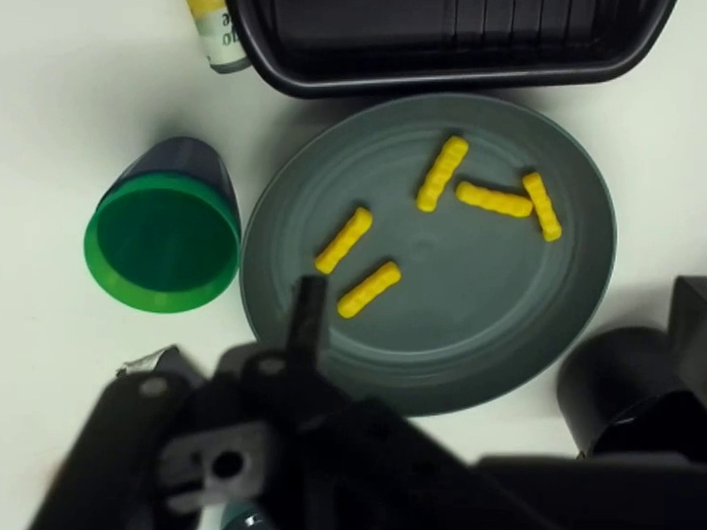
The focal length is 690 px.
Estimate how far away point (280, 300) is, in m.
0.489
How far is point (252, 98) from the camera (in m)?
0.429
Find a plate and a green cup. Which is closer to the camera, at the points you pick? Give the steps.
Plate: at (438, 343), depth ≈ 52.5 cm
Green cup: at (163, 298), depth ≈ 39.3 cm
Depths: 39.3 < 52.5
Answer: green cup
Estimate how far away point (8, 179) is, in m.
0.437
